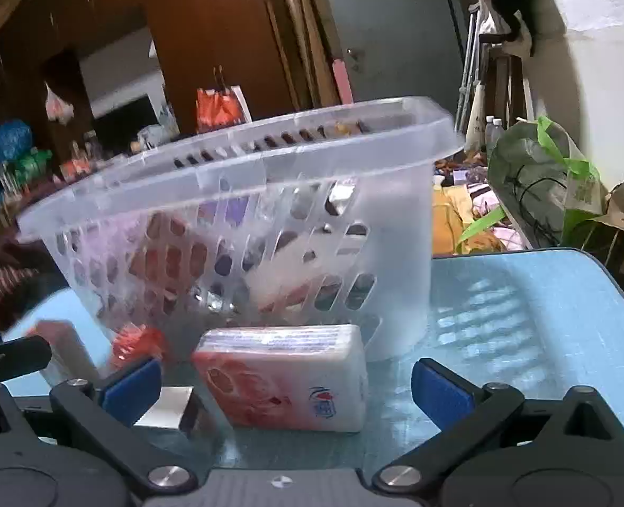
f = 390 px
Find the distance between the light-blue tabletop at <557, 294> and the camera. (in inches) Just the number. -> 9.1
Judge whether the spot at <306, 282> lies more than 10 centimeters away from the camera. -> Yes
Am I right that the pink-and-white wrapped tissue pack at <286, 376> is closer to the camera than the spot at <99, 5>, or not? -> Yes
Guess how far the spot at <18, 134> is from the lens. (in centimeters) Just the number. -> 238.3
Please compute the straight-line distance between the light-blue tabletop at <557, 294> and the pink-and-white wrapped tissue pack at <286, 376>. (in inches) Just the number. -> 7.6
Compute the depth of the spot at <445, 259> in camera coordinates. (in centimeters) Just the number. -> 30.4
